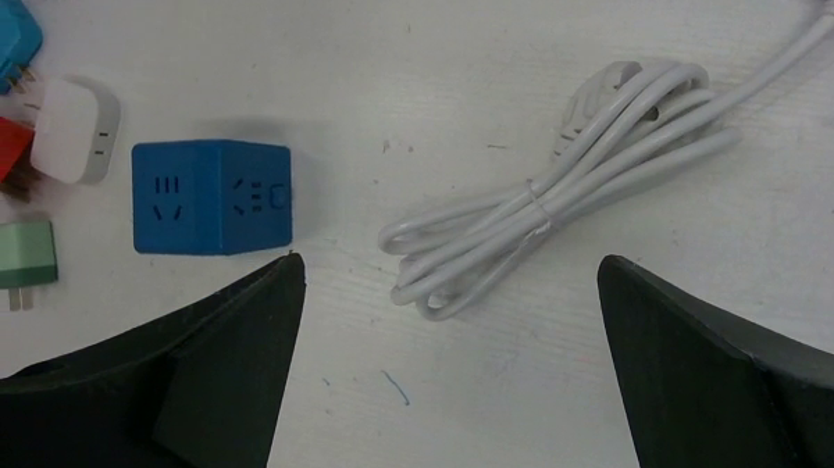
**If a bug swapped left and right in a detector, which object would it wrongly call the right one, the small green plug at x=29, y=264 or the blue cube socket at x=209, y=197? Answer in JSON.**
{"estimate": "the small green plug"}

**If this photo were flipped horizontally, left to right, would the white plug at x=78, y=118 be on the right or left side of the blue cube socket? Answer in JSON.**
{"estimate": "right"}

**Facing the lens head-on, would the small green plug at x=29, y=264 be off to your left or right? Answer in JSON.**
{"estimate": "right"}

